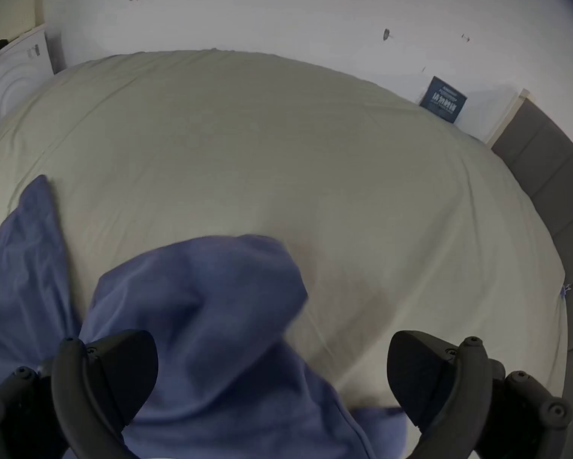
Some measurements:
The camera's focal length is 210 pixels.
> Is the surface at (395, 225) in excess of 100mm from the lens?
Yep.
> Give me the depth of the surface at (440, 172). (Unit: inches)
11.4in.
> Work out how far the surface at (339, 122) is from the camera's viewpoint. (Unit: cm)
Estimated at 30.4cm.
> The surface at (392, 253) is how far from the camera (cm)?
Maybe 18.6cm.
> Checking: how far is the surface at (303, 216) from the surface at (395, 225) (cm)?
10.0cm
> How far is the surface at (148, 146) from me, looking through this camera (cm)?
The surface at (148, 146) sits about 20.4cm away.
